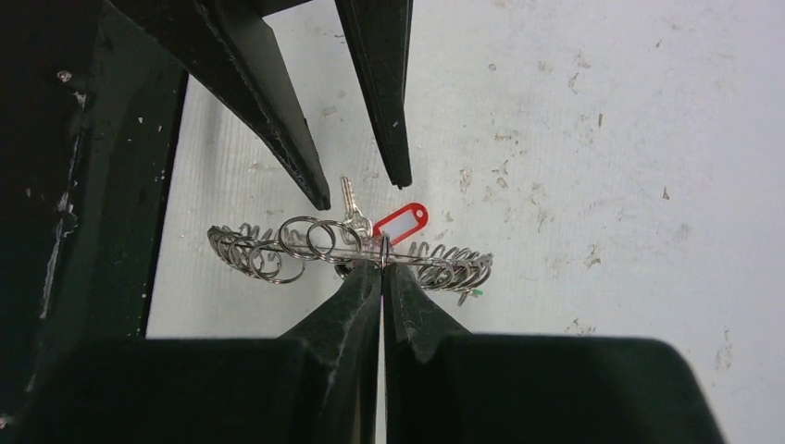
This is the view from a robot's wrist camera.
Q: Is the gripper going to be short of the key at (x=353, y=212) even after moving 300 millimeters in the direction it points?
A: no
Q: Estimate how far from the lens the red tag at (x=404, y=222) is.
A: 323 millimeters
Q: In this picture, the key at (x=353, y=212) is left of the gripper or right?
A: left
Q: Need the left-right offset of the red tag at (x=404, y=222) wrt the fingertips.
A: right by 16 millimeters
